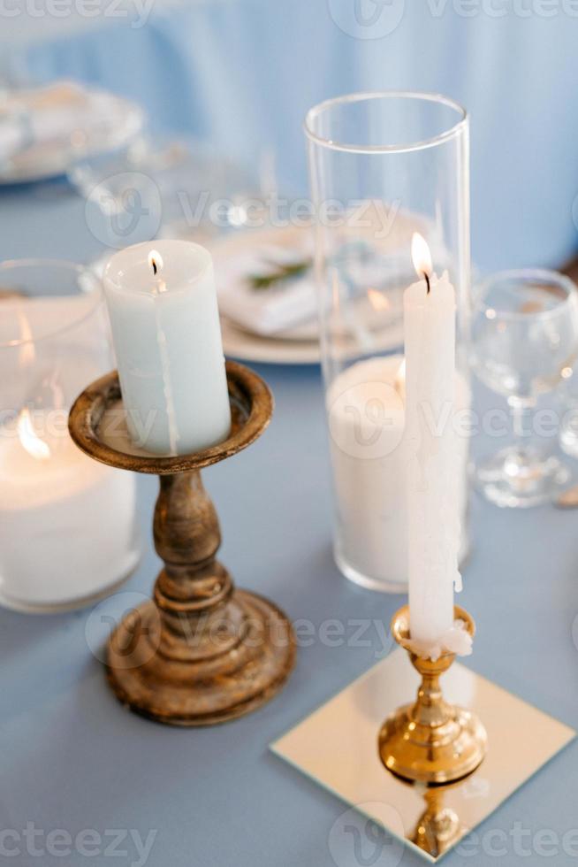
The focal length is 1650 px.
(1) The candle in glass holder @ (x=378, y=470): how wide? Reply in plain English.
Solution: The real-world width of the candle in glass holder @ (x=378, y=470) is close to 0.08 m.
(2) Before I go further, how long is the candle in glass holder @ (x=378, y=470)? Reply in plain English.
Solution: From one end to the other, the candle in glass holder @ (x=378, y=470) is roughly 0.14 m.
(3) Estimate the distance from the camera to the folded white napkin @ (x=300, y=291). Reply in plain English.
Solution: Measured from the camera, the folded white napkin @ (x=300, y=291) is 1.26 m away.
